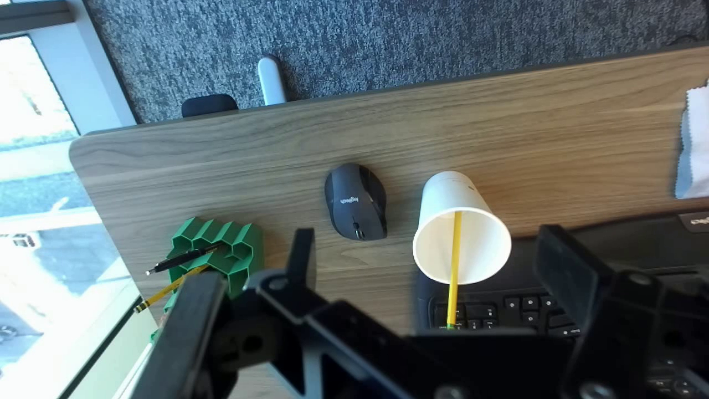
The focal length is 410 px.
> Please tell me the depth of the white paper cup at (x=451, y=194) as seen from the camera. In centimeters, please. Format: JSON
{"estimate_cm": 40.6}
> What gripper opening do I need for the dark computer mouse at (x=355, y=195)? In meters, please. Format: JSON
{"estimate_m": 0.069}
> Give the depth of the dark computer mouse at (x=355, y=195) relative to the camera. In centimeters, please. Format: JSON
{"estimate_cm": 45.2}
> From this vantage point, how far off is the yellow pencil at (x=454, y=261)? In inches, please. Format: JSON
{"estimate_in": 16.3}
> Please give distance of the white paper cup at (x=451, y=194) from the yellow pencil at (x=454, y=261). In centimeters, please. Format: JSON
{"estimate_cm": 6.9}
